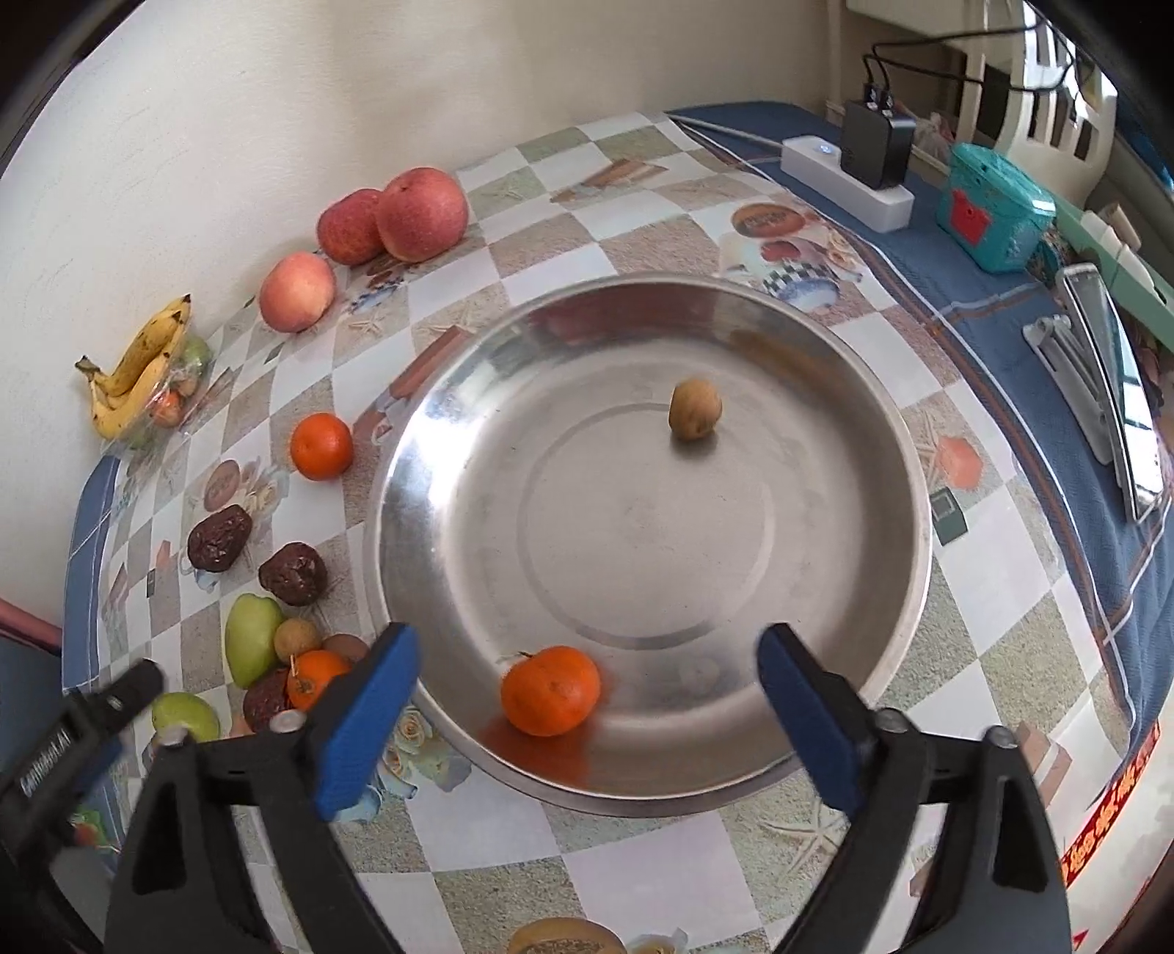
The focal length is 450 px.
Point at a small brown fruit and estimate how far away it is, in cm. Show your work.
Position in the image: (695, 419)
Opposite edges: (669, 410), (722, 410)
Apparent span = 722 - 669 = 53 px
True span ≈ 2.3 cm
Distance from the camera = focal length · true span / apparent span = 450 · 2.3 / 53 = 19.5 cm
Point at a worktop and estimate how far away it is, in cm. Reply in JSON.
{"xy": [513, 830], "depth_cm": 15.1}
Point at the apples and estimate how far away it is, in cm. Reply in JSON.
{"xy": [421, 213], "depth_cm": 26.4}
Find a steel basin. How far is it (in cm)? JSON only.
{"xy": [829, 353], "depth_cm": 17.1}
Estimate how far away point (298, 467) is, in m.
0.219
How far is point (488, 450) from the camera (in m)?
0.220
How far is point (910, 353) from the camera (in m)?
0.191
